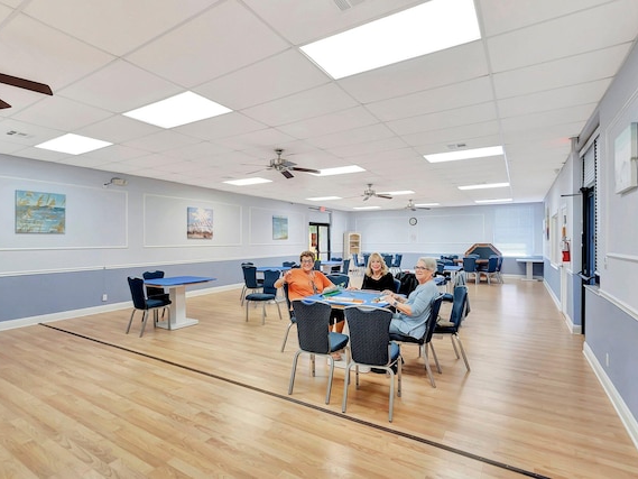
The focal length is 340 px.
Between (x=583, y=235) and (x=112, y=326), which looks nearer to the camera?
(x=583, y=235)

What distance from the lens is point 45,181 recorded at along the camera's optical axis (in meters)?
6.11

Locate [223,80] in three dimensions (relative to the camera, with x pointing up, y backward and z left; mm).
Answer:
(1409, -3005, 841)

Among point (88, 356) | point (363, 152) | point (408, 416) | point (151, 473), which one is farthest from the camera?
point (363, 152)

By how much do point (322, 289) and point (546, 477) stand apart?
2.87 metres

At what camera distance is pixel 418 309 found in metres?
3.20

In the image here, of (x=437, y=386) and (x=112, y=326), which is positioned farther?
(x=112, y=326)

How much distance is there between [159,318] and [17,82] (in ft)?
15.9

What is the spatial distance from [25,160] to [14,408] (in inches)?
184

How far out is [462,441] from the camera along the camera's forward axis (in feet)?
7.91

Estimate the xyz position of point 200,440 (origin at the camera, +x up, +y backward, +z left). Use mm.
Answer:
(-1469, -2493, 868)

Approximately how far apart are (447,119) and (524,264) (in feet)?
36.1

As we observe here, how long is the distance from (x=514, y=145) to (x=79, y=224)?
7.75 meters

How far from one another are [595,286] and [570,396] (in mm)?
1545

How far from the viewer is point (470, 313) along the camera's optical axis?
6.57 metres

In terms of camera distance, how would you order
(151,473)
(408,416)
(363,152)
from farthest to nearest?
(363,152)
(408,416)
(151,473)

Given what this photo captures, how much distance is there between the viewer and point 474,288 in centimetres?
1010

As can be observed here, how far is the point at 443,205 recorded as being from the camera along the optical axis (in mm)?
13624

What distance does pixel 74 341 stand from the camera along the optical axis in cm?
495

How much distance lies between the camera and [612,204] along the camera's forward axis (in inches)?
117

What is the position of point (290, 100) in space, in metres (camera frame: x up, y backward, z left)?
(1.40, -3.40, 0.28)

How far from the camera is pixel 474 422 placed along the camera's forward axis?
266 centimetres

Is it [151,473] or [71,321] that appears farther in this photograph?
[71,321]
